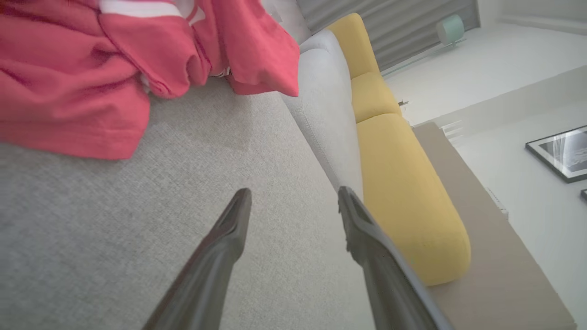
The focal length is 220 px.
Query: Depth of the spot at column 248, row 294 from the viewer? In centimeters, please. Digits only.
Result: 18.8
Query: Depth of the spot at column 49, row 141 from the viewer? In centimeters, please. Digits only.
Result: 10.1
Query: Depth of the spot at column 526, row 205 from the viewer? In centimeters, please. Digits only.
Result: 124.0
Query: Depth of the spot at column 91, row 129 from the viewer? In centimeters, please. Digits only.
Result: 11.0
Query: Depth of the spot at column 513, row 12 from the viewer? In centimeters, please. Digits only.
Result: 253.7
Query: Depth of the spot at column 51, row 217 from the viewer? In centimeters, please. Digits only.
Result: 10.1
